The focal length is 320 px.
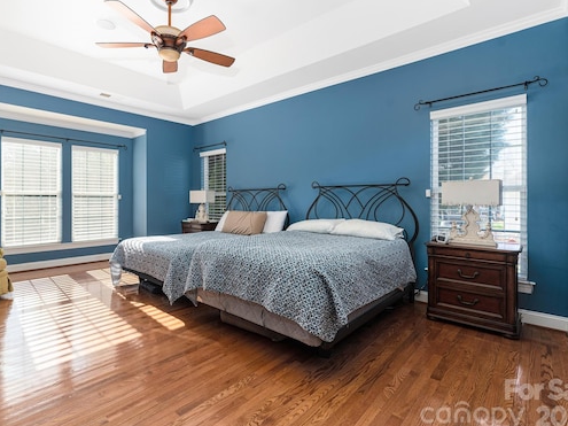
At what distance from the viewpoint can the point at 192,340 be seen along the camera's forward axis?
2546 mm

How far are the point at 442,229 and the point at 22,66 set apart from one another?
17.1 feet

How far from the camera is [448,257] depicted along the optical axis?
301 centimetres

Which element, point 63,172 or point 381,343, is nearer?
point 381,343

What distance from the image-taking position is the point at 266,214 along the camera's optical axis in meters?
4.67

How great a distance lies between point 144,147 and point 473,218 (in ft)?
17.0

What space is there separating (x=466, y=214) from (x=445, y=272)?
22.4 inches

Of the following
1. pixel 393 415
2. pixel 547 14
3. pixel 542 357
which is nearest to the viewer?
pixel 393 415

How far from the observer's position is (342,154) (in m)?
4.26

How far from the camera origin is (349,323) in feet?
7.93

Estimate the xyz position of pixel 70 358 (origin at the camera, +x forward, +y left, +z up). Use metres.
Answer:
(2.17, 1.50, -1.02)

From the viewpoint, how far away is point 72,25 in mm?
3160

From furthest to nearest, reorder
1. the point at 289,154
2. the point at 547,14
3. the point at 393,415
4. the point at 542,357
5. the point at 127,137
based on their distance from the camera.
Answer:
the point at 127,137
the point at 289,154
the point at 547,14
the point at 542,357
the point at 393,415

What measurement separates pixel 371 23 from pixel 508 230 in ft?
7.76

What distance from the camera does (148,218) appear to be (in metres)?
5.73

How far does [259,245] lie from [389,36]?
2421 mm

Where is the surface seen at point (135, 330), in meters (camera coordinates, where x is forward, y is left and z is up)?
(2.70, 1.28, -1.00)

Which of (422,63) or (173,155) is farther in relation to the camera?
(173,155)

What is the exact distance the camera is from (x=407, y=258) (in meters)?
3.32

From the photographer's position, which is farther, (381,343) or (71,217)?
(71,217)

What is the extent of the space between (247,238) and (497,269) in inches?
87.0

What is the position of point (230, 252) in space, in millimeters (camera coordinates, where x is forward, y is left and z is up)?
(2628, 451, -317)

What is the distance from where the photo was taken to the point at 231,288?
8.32ft
